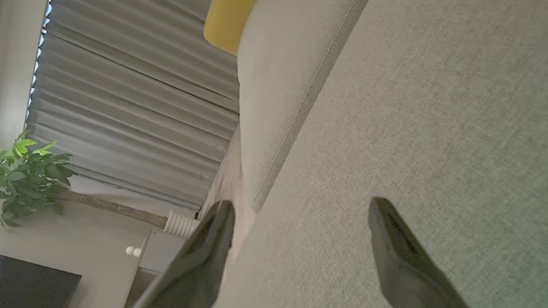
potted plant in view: 1.
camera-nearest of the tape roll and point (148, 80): No tape roll in this image.
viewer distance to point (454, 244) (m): 0.15
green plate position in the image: No green plate in view.
